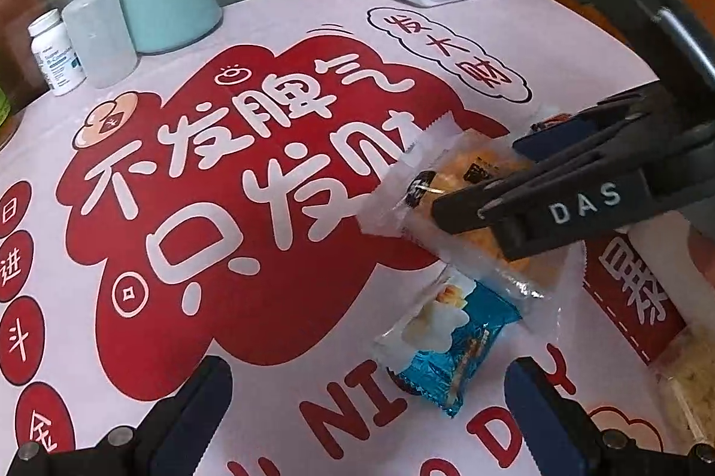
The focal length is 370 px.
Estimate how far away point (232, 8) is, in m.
0.377
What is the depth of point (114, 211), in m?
0.214
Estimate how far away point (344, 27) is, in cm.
34.8
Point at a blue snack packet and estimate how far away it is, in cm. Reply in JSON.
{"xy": [434, 351], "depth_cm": 16.1}
